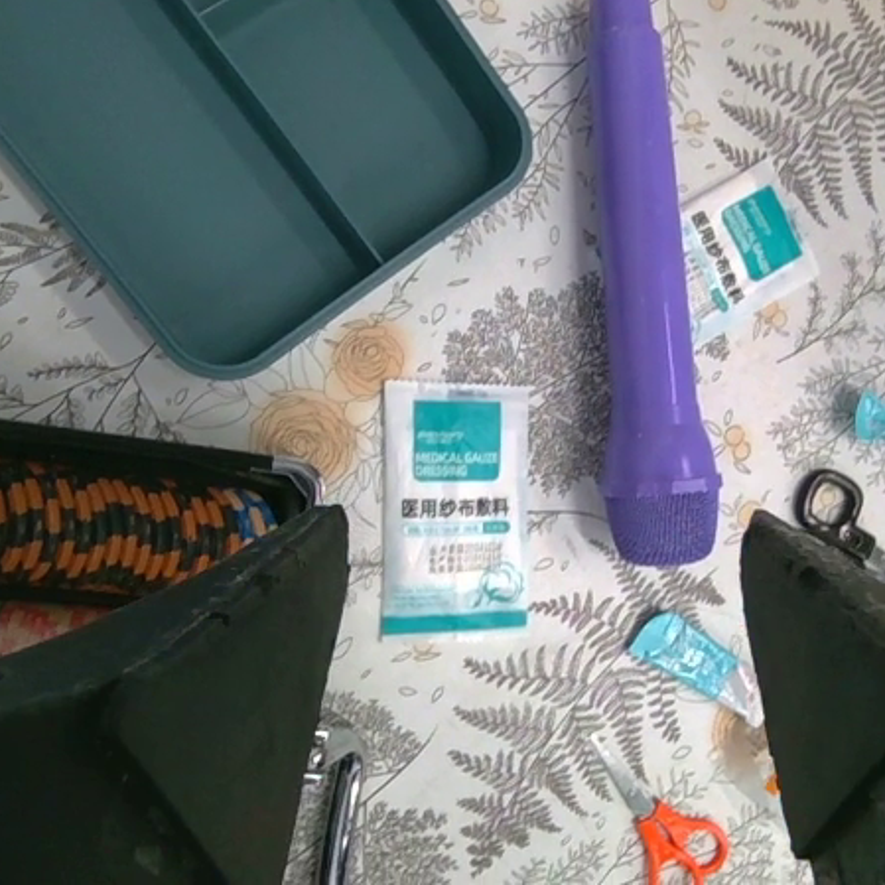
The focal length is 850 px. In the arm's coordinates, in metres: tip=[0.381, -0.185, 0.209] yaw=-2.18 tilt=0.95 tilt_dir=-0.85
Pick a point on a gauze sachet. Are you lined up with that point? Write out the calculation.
Gauze sachet: at (456, 426)
Where the gripper would land if lowered straight down: (385, 488)
Offset right in the image ≈ 0.027 m
Offset up in the image ≈ 0.024 m
Image right, in the arm's axes = (cos(yaw), sin(yaw)) = (cos(-2.18), sin(-2.18)) = (-0.572, -0.820)
Image up, in the arm's axes = (-sin(yaw), cos(yaw)) = (0.820, -0.572)
Move = offset right × image right + offset up × image up = 0.027 × (-0.572, -0.820) + 0.024 × (0.820, -0.572) = (0.004, -0.036) m
New position = tip + move = (0.381, -0.185) + (0.004, -0.036) = (0.385, -0.221) m
Distance to move = √(0.004² + (-0.036)²) = 0.036 m
Lined up (within 0.02 m)? 0.036 ≥ 0.02, so no
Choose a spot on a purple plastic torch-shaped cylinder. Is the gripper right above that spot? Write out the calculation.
Purple plastic torch-shaped cylinder: at (659, 456)
Where the gripper would land if lowered straight down: (385, 488)
Offset right in the image ≈ 0.098 m
Offset up in the image ≈ 0.013 m
Image right, in the arm's axes = (cos(yaw), sin(yaw)) = (cos(-2.18), sin(-2.18)) = (-0.572, -0.820)
Image up, in the arm's axes = (-sin(yaw), cos(yaw)) = (0.820, -0.572)
Move = offset right × image right + offset up × image up = 0.098 × (-0.572, -0.820) + 0.013 × (0.820, -0.572) = (-0.045, -0.088) m
New position = tip + move = (0.381, -0.185) + (-0.045, -0.088) = (0.336, -0.273) m
Distance to move = √((-0.045)² + (-0.088)²) = 0.099 m
Lined up (within 0.02 m)? 0.099 ≥ 0.02, so no
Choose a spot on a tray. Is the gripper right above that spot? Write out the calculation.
Tray: at (235, 91)
Where the gripper would land if lowered straight down: (385, 488)
Offset right in the image ≈ -0.058 m
Offset up in the image ≈ 0.146 m
Image right, in the arm's axes = (cos(yaw), sin(yaw)) = (cos(-2.18), sin(-2.18)) = (-0.572, -0.820)
Image up, in the arm's axes = (-sin(yaw), cos(yaw)) = (0.820, -0.572)
Move = offset right × image right + offset up × image up = -0.058 × (-0.572, -0.820) + 0.146 × (0.820, -0.572) = (0.153, -0.036) m
New position = tip + move = (0.381, -0.185) + (0.153, -0.036) = (0.534, -0.221) m
Distance to move = √(0.153² + (-0.036)²) = 0.157 m
Lined up (within 0.02 m)? 0.157 ≥ 0.02, so no
